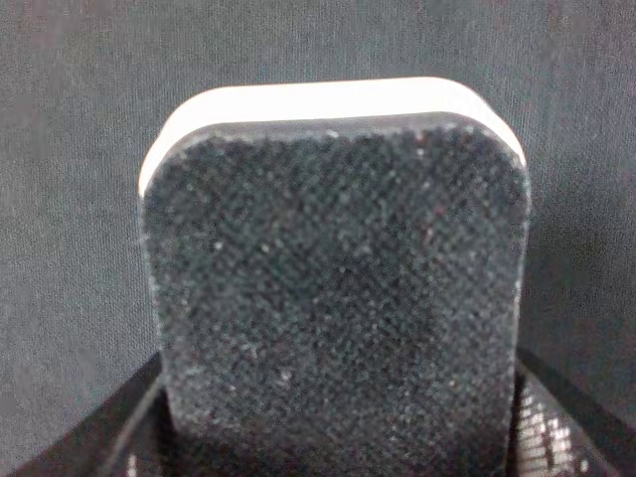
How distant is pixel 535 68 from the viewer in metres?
0.28

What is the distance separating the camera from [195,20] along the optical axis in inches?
10.90

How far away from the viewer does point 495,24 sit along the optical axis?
27.8 centimetres

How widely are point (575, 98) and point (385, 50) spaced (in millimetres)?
93

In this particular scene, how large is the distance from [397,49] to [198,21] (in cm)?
9.2

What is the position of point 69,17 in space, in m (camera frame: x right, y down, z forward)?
(-0.113, -0.103, 0.276)

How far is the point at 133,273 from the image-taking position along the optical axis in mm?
301

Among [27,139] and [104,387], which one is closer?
[27,139]

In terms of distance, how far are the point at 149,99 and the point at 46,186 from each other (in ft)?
0.22

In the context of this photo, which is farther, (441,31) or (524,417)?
(441,31)

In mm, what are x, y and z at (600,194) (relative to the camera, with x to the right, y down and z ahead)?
(138, -24, 293)

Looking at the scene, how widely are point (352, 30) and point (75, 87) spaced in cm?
13.2

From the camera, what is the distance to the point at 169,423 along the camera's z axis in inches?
4.38

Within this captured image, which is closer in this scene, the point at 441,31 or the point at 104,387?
the point at 441,31

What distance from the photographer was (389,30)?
0.912 ft

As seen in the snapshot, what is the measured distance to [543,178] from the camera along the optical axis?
292mm

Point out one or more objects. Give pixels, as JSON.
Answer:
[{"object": "board eraser", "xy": [338, 288]}]

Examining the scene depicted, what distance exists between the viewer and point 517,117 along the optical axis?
11.26 inches
